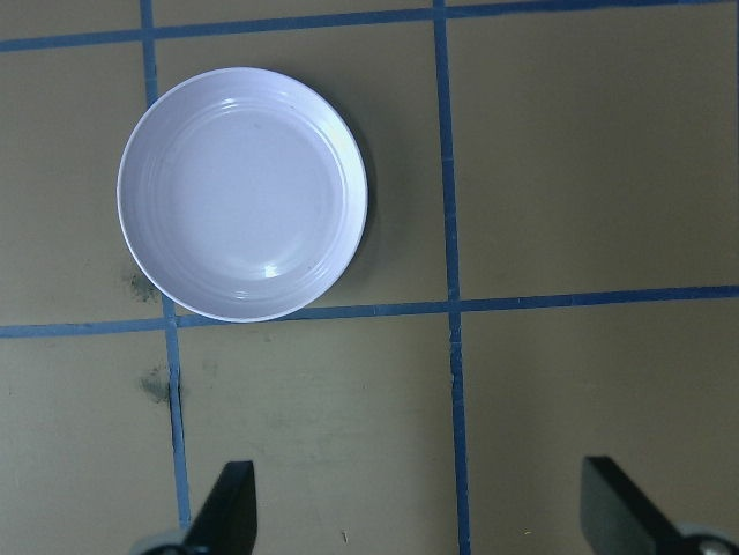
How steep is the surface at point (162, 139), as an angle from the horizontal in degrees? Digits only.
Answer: 37
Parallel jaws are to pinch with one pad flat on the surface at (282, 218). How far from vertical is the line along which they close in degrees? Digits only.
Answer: 0
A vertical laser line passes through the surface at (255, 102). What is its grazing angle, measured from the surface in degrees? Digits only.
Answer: 60
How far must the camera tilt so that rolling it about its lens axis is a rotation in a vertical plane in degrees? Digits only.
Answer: 86
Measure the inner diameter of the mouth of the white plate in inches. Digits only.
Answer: 7.4
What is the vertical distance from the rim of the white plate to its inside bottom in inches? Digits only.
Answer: 0.9
